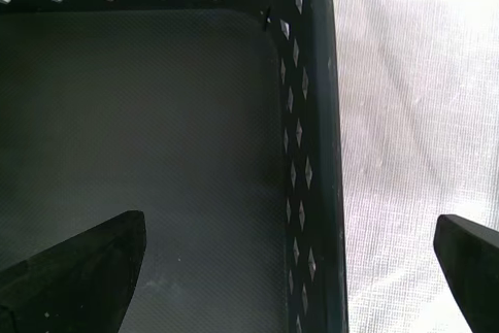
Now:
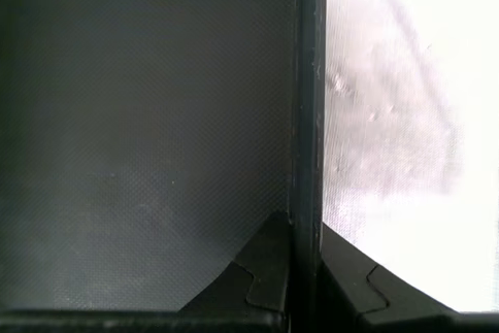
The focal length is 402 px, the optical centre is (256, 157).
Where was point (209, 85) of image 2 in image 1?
[201, 136]
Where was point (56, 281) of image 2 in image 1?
out of view
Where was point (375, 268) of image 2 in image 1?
on the gripper
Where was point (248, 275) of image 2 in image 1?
on the gripper
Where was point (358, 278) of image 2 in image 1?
on the gripper
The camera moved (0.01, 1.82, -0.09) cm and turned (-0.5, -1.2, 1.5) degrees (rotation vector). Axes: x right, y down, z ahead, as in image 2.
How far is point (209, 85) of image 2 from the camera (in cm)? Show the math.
Match in image 1: (201, 136)
Lens distortion: small
Without the rotation = (201, 136) rotated by (0.5, 1.2, -1.5) degrees = (209, 134)
Shift in y = 134 - 85 = 49 px
Pixels from centre = 134 - 157 = -23 px
Depth = (focal length * move down - pixels from centre * move ahead) / shift = (402 * 1.82 - (-23) * (-0.09)) / 49 = (731.64 - 2.07) / 49 = 729.57 / 49 = 14.9 cm
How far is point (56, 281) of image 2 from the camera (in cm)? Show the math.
Match in image 1: out of view, so can't triangulate
Estimated depth ~ 14.5 cm
